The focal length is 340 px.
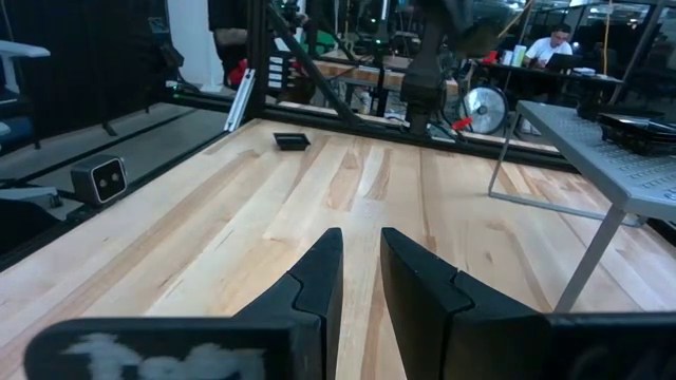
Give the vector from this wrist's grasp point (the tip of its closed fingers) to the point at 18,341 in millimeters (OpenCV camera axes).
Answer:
(-235, 88, 133)

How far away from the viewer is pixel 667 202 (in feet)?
0.671

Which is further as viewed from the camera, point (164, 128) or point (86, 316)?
point (164, 128)

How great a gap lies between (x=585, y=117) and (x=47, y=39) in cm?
330.8

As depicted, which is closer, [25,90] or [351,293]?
[351,293]

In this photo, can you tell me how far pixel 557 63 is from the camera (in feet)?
10.671

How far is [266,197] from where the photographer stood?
18.35 inches

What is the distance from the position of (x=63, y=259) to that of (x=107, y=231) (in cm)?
4.9

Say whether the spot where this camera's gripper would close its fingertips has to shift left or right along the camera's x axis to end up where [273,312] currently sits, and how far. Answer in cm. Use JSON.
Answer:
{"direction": "left", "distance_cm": 2.1}

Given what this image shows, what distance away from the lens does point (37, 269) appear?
302 mm

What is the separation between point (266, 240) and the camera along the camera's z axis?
1.250 feet

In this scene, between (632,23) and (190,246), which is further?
(632,23)

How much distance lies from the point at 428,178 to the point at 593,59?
3.576 m

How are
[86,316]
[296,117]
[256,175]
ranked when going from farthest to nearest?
1. [296,117]
2. [256,175]
3. [86,316]

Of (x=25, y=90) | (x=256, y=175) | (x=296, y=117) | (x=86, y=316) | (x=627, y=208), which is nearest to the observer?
(x=627, y=208)

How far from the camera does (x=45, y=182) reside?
2.141m

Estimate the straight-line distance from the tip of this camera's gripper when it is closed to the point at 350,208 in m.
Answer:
0.358

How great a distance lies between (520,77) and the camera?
3.468 metres

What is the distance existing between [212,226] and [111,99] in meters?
3.400

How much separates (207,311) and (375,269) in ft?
0.549

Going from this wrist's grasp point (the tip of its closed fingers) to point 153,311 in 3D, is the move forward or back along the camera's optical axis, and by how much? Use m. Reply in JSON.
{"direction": "forward", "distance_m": 0.169}

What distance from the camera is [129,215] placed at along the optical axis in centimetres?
39.0

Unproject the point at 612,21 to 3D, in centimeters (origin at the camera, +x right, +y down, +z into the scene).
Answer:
(242.2, -148.3, 299.0)

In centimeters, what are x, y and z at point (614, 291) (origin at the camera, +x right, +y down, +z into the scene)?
(30.3, 11.0, 37.0)

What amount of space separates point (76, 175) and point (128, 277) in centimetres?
14.3

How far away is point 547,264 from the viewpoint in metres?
0.404

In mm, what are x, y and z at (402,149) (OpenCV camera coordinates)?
(136, -84, 703)
